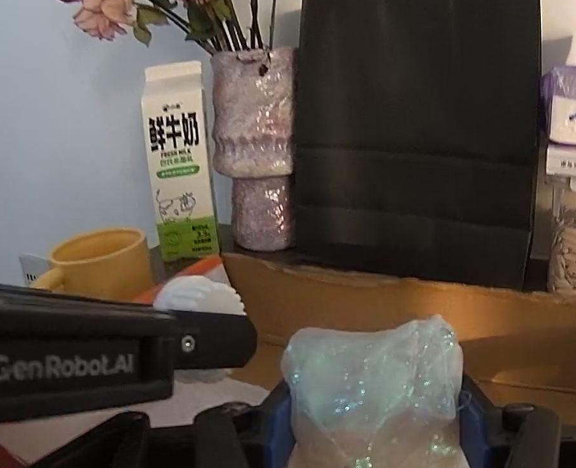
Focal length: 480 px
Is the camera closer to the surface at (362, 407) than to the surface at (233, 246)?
Yes.

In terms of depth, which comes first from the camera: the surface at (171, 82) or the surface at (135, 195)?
The surface at (171, 82).

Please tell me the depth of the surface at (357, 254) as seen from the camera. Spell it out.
Fifty-one centimetres.

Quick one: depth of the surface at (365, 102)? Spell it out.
Forty-seven centimetres.

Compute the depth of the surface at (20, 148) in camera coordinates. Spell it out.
One hundred five centimetres.

